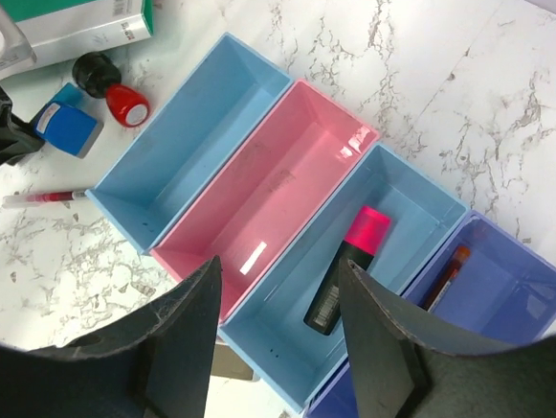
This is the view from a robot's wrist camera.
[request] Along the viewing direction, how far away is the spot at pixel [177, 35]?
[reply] 38.9 cm or so.
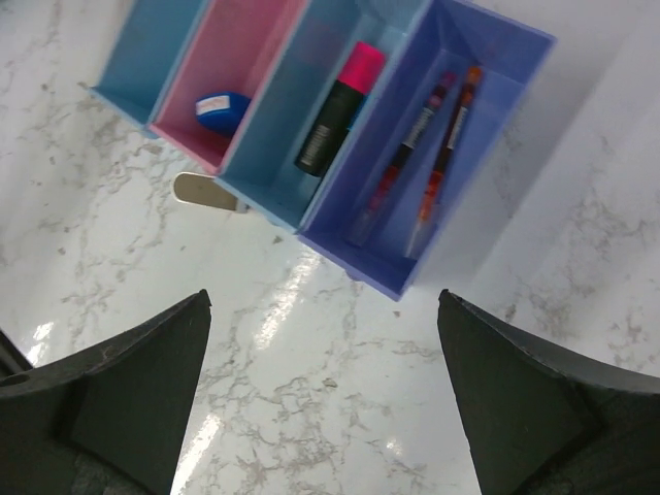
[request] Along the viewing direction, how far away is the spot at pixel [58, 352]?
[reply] 45.0 cm or so.
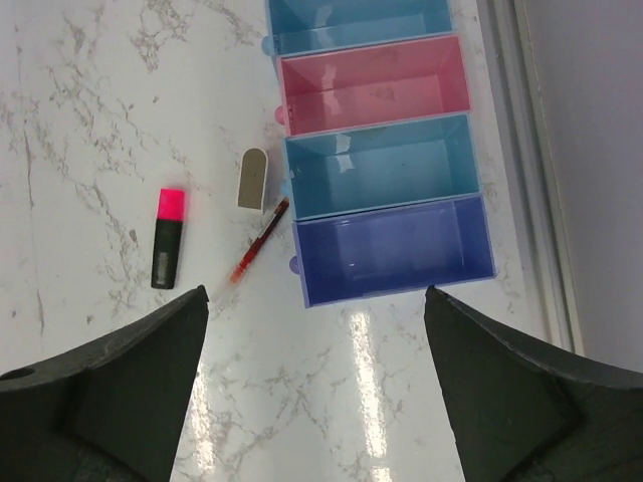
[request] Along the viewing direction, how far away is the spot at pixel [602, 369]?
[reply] 7.3 cm or so.
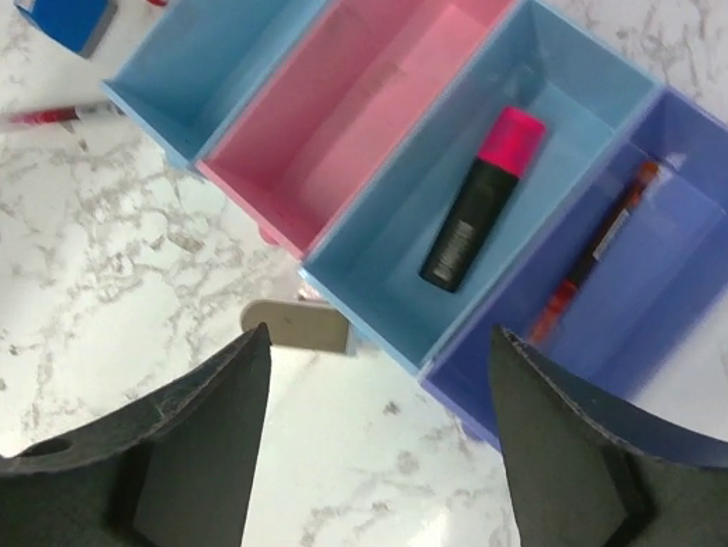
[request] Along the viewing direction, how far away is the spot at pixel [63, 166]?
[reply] 38.4 cm or so.
